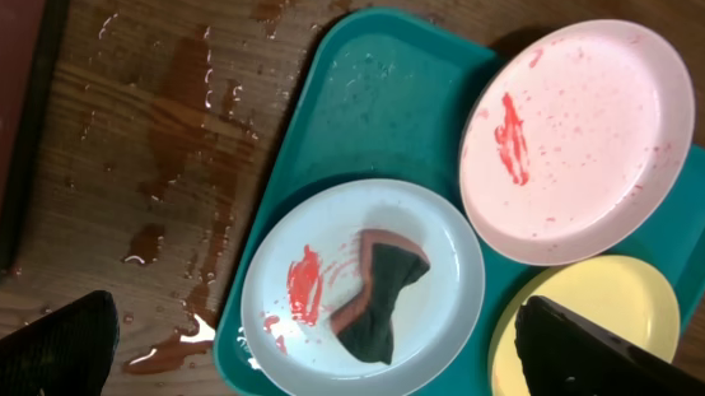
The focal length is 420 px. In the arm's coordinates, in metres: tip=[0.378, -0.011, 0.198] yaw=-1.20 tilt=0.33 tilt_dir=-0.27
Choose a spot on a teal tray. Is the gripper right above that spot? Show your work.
Teal tray: at (381, 103)
Going straight down, the gripper lands at: (257, 161)
Offset right in the image ≈ 0.088 m
Offset up in the image ≈ 0.041 m
Image right, in the arm's axes = (cos(yaw), sin(yaw)) = (cos(-1.20), sin(-1.20)) = (0.362, -0.932)
Image up, in the arm's axes = (-sin(yaw), cos(yaw)) = (0.932, 0.362)
Move = offset right × image right + offset up × image up = 0.088 × (0.362, -0.932) + 0.041 × (0.932, 0.362) = (0.070, -0.067) m
Target = tip + move = (0.378, -0.011) + (0.070, -0.067) = (0.448, -0.078) m
Distance to move = √(0.070² + (-0.067)²) = 0.097 m
Lined up (within 0.02 m)? 0.097 ≥ 0.02, so no
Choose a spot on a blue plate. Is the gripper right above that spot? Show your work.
Blue plate: at (420, 231)
Going straight down, the gripper lands at: (257, 161)
Offset right in the image ≈ 0.124 m
Offset up in the image ≈ -0.057 m
Image right, in the arm's axes = (cos(yaw), sin(yaw)) = (cos(-1.20), sin(-1.20)) = (0.362, -0.932)
Image up, in the arm's axes = (-sin(yaw), cos(yaw)) = (0.932, 0.362)
Move = offset right × image right + offset up × image up = 0.124 × (0.362, -0.932) + (-0.057) × (0.932, 0.362) = (-0.008, -0.136) m
Target = tip + move = (0.378, -0.011) + (-0.008, -0.136) = (0.370, -0.147) m
Distance to move = √((-0.008)² + (-0.136)²) = 0.136 m
Lined up (within 0.02 m)? 0.136 ≥ 0.02, so no
